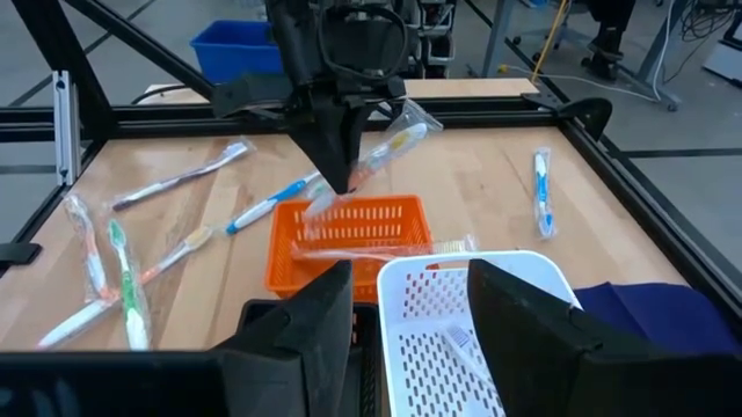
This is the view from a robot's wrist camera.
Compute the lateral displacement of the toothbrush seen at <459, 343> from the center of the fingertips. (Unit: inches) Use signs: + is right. 2.6
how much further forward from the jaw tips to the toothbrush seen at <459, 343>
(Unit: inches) 6.9
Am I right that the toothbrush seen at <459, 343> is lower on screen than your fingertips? yes
